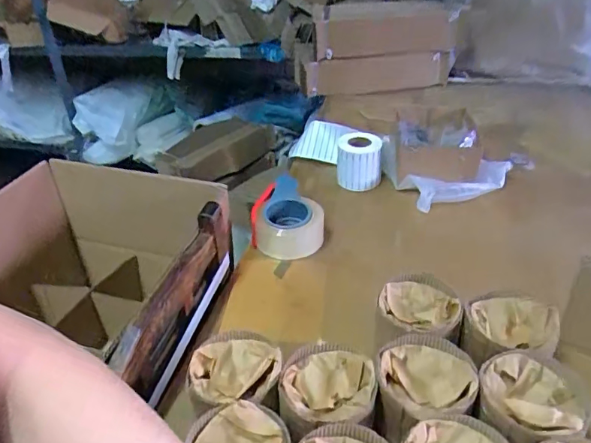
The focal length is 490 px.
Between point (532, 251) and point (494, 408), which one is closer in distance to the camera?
point (494, 408)

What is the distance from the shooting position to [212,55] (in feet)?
5.444

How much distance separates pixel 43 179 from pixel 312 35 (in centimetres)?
81.3

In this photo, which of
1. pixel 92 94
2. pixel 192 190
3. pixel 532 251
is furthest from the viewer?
pixel 92 94

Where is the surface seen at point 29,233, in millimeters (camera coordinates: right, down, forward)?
(-484, 21, 885)

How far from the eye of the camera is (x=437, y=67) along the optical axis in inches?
49.65

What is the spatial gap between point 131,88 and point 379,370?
177.2 cm

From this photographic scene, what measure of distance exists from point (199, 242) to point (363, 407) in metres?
0.302

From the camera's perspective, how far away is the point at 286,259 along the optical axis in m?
0.783

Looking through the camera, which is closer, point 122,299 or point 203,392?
point 203,392

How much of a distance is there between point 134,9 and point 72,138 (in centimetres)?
63.5

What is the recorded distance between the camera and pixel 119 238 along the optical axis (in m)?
0.920

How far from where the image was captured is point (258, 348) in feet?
1.750

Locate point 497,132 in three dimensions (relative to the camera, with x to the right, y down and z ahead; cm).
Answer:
(43.3, -19.1, 105.8)

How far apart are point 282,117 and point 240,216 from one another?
42.5 cm

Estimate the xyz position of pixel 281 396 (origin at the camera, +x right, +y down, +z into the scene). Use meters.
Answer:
(-0.014, 0.172, 0.481)

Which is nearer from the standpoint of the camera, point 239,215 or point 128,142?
point 239,215

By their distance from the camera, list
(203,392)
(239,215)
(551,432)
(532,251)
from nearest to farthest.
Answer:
1. (551,432)
2. (203,392)
3. (532,251)
4. (239,215)

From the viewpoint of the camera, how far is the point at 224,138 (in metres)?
1.810

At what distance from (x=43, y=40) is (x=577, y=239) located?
200.6 cm

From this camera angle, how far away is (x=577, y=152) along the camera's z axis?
882 mm

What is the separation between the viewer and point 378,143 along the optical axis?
0.911 m

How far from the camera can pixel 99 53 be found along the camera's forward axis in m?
2.013
